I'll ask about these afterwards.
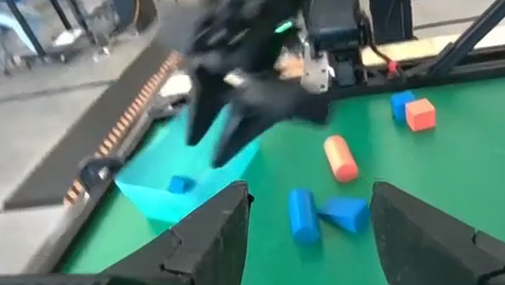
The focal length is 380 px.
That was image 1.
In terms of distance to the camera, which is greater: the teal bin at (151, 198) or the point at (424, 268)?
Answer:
The teal bin at (151, 198), I'd say.
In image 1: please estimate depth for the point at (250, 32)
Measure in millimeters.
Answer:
About 296 millimeters.
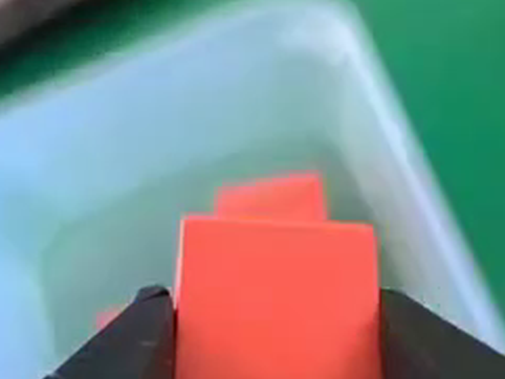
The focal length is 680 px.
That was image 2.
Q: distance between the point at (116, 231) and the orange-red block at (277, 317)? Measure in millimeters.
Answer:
It comes to 146 millimeters.
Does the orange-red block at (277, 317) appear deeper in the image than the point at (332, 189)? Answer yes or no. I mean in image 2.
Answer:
no
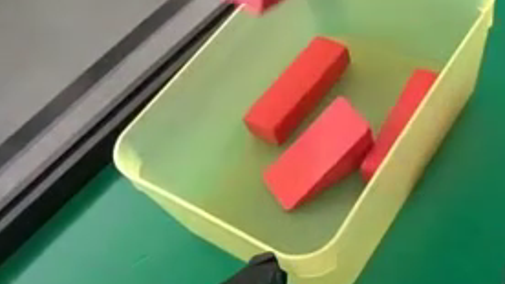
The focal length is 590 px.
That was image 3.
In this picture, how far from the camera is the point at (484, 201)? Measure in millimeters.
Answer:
Around 296 millimeters.
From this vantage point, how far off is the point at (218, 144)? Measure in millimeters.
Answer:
That's 356 millimeters.
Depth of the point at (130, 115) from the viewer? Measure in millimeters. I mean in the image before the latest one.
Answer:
The camera is 199 millimeters from the point at (130, 115).
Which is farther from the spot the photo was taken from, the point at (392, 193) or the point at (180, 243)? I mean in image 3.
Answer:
The point at (180, 243) sits farther back.
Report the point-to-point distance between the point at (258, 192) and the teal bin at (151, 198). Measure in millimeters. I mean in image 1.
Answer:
My estimate is 133 millimeters.
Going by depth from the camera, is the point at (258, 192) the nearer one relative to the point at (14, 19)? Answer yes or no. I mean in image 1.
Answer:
yes
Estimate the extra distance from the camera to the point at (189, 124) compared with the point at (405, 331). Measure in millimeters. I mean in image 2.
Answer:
121 millimeters farther.
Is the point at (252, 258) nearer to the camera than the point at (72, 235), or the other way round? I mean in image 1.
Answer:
The point at (252, 258) is nearer.
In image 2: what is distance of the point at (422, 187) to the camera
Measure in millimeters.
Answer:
Roughly 151 millimeters.
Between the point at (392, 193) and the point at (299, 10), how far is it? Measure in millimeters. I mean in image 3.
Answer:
Looks like 146 millimeters.
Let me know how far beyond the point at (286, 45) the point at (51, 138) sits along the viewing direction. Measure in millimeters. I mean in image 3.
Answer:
By about 1306 millimeters.
